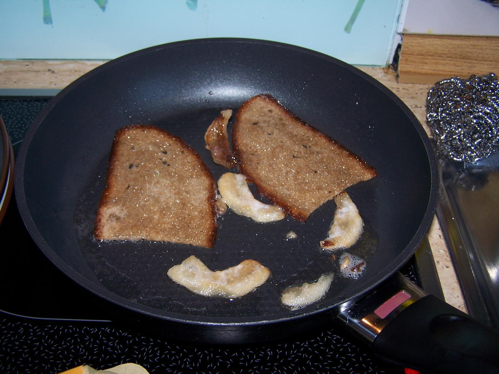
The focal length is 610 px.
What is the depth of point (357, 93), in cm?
47.4
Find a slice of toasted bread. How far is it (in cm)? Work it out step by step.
Position in the image: (292, 158)
Endpoints: (236, 120), (342, 191)
Apparent size = sqrt((342 - 236)^2 + (191 - 120)^2) = 128 px
Physical size ≈ 9.5 cm
Distance = focal length * physical size / apparent size = 610 * 9.5 / 128 = 45.3 cm
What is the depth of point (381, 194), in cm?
44.5
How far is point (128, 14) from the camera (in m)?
0.510
